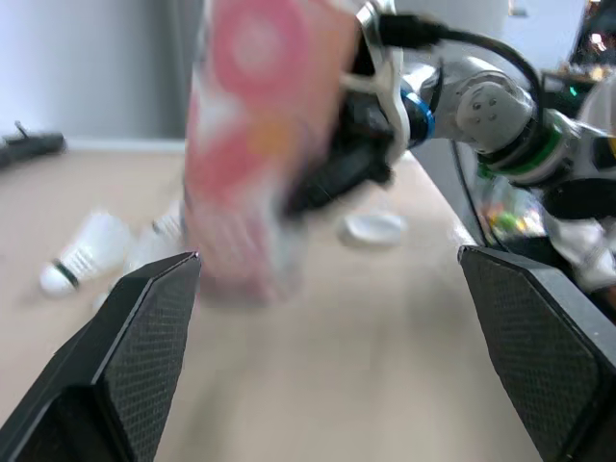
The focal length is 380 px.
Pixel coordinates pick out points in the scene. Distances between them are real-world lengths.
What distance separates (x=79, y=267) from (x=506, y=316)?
13.81 inches

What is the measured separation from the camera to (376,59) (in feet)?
0.647

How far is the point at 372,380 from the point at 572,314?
0.197 meters

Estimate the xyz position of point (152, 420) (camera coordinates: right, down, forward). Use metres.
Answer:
(-0.029, 0.035, 0.069)

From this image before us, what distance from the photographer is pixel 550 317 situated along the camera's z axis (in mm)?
66

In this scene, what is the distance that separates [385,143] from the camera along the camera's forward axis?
0.213 meters

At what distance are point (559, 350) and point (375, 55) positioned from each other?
0.174 m

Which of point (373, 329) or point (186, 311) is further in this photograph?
point (373, 329)

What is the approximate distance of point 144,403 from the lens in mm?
67

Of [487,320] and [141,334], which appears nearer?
[141,334]

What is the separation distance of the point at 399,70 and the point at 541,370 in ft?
0.586

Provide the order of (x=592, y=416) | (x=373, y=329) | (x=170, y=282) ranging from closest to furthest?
(x=592, y=416)
(x=170, y=282)
(x=373, y=329)

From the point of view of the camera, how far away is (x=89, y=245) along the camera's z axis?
0.343 meters

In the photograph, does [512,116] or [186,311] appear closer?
[186,311]

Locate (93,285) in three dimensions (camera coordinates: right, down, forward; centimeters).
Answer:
(-19.3, 5.0, 33.7)

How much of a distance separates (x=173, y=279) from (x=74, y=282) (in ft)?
0.977

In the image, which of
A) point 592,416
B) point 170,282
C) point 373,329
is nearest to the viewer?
point 592,416

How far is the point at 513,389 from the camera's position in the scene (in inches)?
3.03

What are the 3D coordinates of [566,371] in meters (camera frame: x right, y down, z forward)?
(0.043, 0.023, 0.062)

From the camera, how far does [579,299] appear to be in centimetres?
6.7

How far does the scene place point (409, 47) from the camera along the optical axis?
0.195 metres

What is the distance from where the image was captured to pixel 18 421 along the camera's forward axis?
0.052 metres
